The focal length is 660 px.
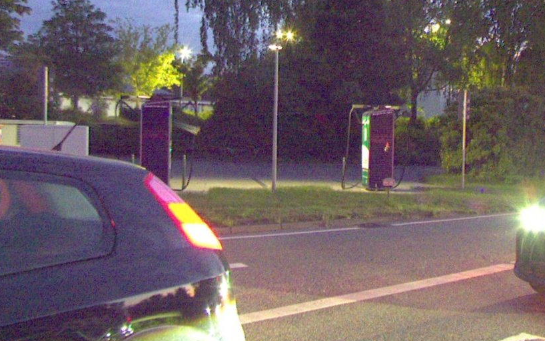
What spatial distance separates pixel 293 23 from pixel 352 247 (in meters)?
24.9

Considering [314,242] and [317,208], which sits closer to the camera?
[314,242]

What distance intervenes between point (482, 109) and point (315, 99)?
559 inches

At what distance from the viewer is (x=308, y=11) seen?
36502 millimetres

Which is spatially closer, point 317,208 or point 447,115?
point 317,208

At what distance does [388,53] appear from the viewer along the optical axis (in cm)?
3676

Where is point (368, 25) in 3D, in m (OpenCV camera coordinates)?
(5.37, -7.78, 36.56)

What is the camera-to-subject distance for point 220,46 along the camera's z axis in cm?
3524

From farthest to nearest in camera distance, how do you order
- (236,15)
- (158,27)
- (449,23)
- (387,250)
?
1. (158,27)
2. (449,23)
3. (236,15)
4. (387,250)

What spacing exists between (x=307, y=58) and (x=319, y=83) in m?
1.49

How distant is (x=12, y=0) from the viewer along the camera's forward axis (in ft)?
68.6

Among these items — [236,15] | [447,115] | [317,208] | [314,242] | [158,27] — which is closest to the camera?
[314,242]

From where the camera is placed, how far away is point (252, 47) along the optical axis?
112ft

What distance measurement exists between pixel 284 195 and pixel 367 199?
2024 mm

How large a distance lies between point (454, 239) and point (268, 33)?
26.6 metres

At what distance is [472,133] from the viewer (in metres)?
24.4

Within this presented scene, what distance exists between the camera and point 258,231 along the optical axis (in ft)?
36.9

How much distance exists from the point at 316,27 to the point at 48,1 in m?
20.5

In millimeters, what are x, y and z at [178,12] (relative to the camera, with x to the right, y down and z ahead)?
(-4940, -8050, 34897)

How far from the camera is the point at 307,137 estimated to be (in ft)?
117

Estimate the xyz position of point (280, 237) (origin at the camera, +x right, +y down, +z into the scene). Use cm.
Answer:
(14, 102, 1054)

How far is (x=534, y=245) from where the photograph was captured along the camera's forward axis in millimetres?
6010

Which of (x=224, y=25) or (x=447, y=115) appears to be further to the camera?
(x=224, y=25)
